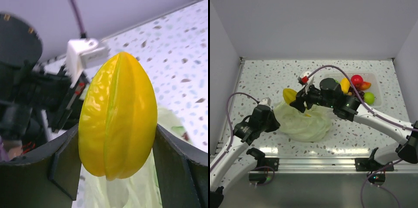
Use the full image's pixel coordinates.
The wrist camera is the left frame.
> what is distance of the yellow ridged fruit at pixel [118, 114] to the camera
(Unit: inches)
4.2
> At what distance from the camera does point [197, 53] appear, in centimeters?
51.2
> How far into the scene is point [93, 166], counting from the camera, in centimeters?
11.6
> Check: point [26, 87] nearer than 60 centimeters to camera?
yes
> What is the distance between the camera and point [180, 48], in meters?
0.533
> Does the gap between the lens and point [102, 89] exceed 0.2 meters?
no
